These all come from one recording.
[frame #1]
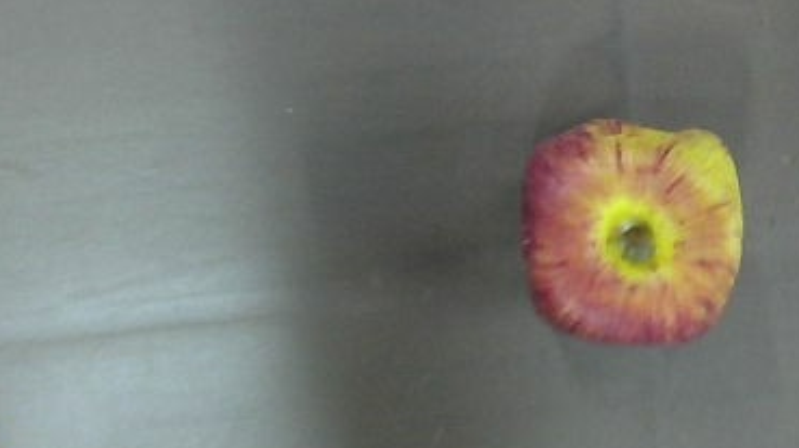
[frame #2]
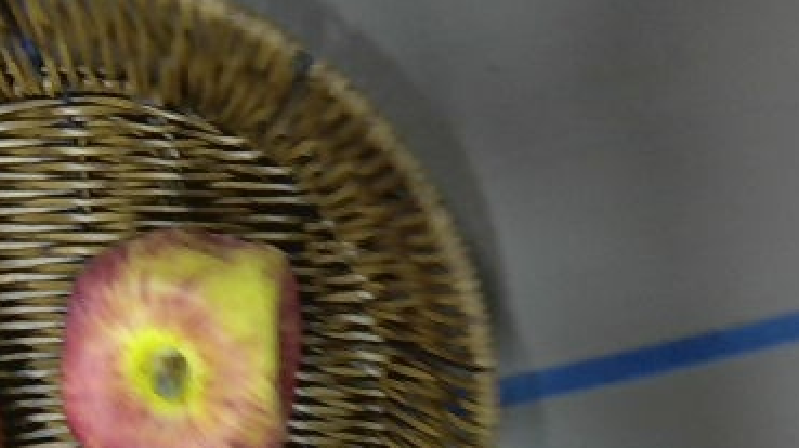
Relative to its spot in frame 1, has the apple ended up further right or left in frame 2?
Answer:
Left.
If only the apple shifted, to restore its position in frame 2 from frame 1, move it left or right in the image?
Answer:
Left.
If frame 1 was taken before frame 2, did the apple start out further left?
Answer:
No.
